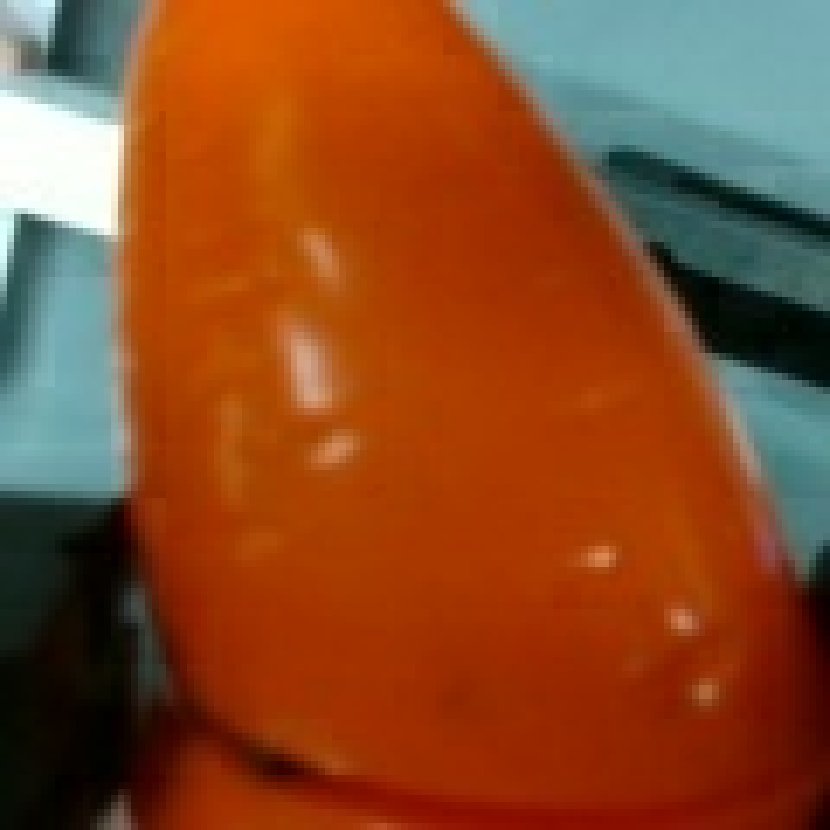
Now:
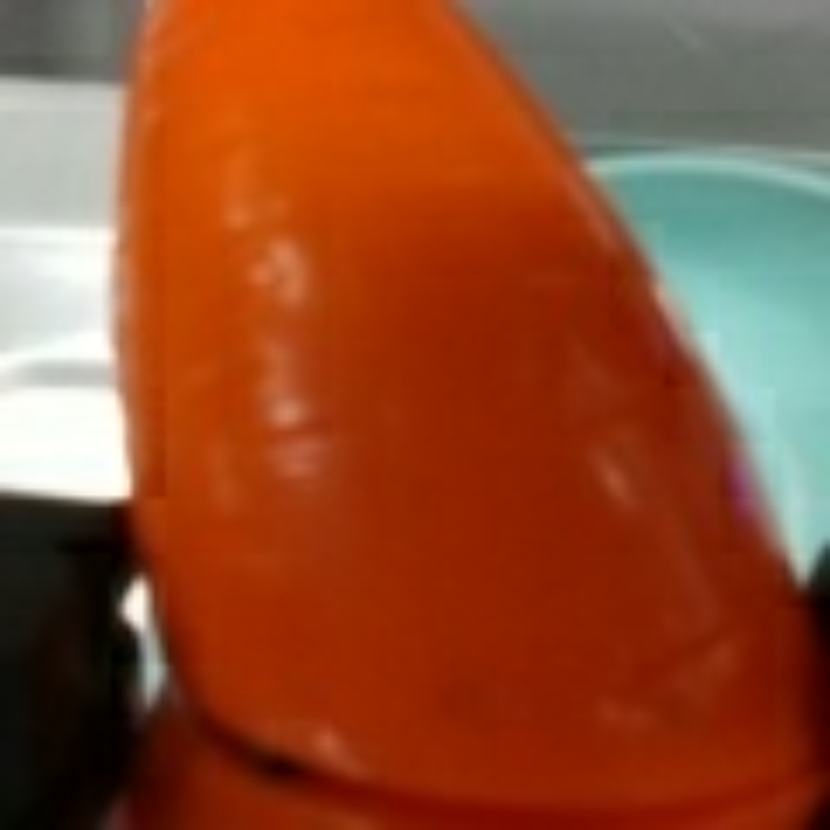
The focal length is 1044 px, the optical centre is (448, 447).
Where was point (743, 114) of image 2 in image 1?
out of view
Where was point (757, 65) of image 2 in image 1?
out of view
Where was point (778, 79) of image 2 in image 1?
out of view
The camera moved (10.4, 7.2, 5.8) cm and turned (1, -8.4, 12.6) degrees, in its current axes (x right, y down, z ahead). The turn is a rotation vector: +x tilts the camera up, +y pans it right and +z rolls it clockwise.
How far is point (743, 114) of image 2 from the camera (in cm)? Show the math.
Same point in image 1: out of view, so can't triangulate
Depth by eye: about 21.8 cm
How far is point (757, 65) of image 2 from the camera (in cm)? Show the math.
Same point in image 1: out of view, so can't triangulate
Depth by eye: about 21.5 cm
